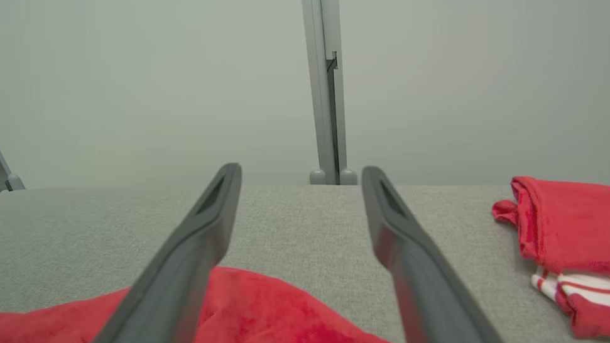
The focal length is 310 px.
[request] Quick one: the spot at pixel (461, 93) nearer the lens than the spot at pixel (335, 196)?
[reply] No.
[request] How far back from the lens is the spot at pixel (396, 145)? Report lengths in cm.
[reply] Roughly 65.2 cm.
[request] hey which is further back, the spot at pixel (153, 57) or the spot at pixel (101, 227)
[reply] The spot at pixel (153, 57).
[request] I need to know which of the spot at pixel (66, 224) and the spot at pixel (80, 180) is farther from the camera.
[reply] The spot at pixel (80, 180).
